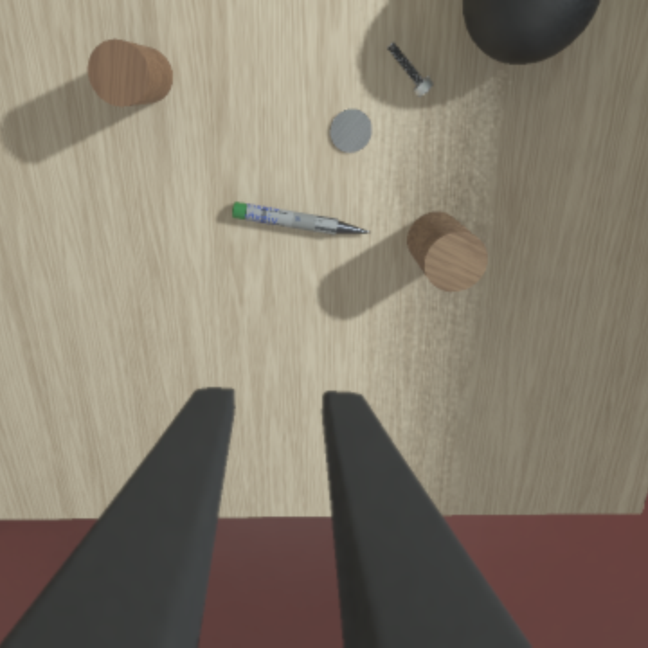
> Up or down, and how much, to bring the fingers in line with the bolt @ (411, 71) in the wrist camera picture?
Estimate: 6.1 centimetres up.
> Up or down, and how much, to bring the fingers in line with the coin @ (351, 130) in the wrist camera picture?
Estimate: 2.7 centimetres up.
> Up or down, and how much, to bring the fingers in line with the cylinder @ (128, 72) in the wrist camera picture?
Estimate: 5.8 centimetres up.
